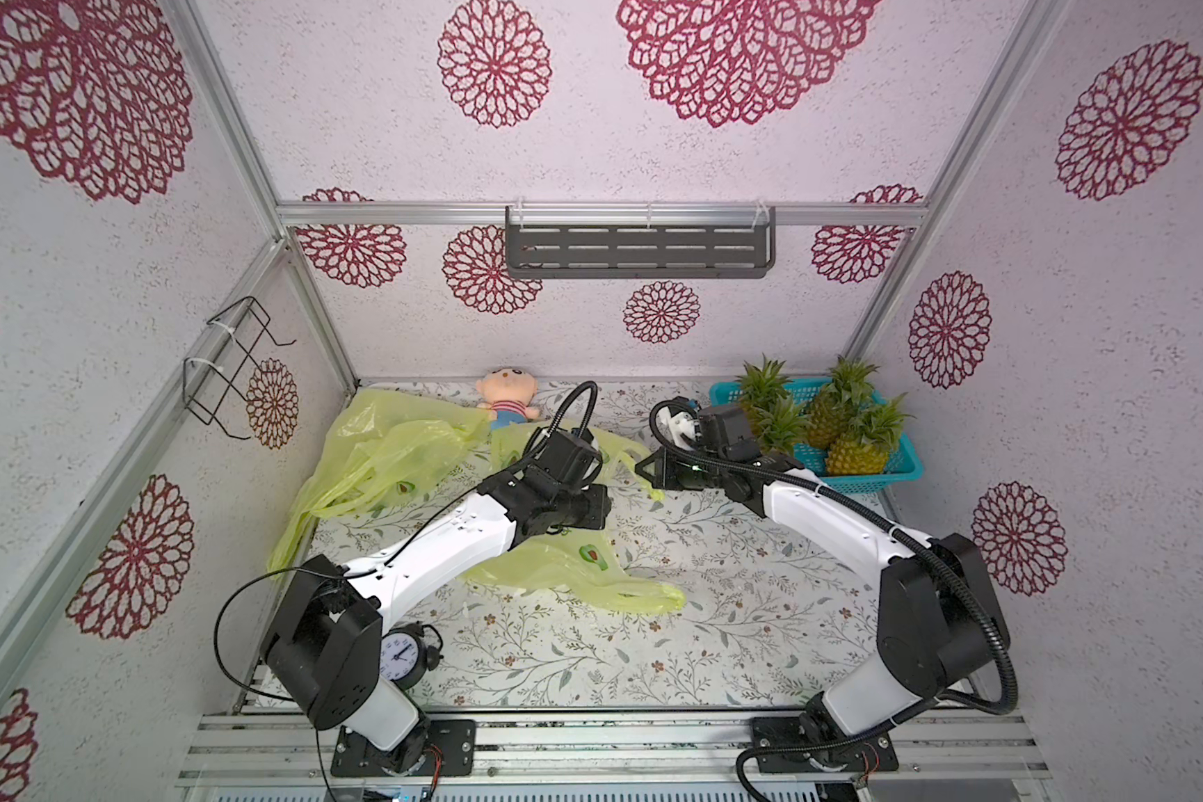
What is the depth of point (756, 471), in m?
0.64
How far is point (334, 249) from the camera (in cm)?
101.7
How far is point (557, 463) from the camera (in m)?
0.64
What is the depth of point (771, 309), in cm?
114.4
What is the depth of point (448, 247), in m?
1.02
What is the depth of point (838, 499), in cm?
56.9
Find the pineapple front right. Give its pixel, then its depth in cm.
(865, 448), 95.2 cm
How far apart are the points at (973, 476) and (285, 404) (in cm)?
126.5
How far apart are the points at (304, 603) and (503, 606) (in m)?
0.49
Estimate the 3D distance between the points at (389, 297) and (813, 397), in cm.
90.2
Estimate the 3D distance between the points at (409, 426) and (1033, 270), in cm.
105.3
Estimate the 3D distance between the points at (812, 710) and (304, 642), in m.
0.63
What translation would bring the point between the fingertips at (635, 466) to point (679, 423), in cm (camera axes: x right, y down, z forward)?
6.3, -7.1, -5.9
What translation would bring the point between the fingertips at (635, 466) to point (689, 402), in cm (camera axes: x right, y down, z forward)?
7.8, -10.5, -6.3
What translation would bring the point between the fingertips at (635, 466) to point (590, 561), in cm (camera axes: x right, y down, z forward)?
-7.8, 14.8, -5.3
